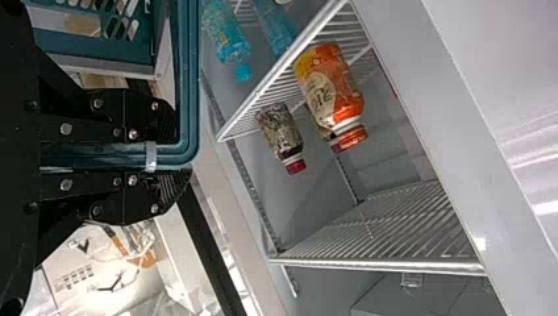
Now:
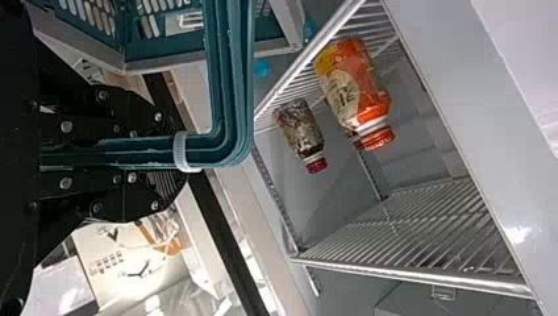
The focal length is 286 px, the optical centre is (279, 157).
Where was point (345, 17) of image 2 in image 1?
[322, 23]
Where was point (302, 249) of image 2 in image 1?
[281, 250]
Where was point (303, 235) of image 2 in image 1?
[282, 237]
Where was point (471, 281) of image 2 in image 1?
[435, 264]
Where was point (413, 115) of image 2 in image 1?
[387, 120]
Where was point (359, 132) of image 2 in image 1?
[335, 130]
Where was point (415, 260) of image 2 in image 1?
[387, 252]
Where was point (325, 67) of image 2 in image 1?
[304, 69]
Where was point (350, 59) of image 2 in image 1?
[327, 62]
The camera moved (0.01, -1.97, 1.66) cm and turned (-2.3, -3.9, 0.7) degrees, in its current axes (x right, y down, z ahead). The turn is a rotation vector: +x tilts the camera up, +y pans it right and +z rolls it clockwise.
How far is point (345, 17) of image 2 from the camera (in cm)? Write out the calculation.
Same point in image 1: (322, 23)
Lens distortion: small
Without the rotation = (322, 23) rotated by (2.3, 3.9, -0.7) degrees = (341, 6)
Parallax in y = 6 - 17 = -11 px
Pixels from centre = 6 - 157 = -151 px
Depth = (focal length × move down - pixels from centre × move ahead) / parallax = (286 × (-1.97) - (-151) × 1.66) / (-11) = (-563.42 - (-250.66)) / (-11) = -312.76 / (-11) = 28.4 cm
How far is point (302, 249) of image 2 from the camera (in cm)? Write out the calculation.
Same point in image 1: (281, 250)
Lens distortion: small
Without the rotation = (281, 250) rotated by (2.3, 3.9, -0.7) degrees = (301, 238)
Parallax in y = 238 - 249 = -11 px
Pixels from centre = 238 - 157 = 81 px
Depth = (focal length × move down - pixels from centre × move ahead) / parallax = (286 × (-1.97) - 81 × 1.66) / (-11) = (-563.42 - 134.46) / (-11) = -697.88 / (-11) = 63.4 cm
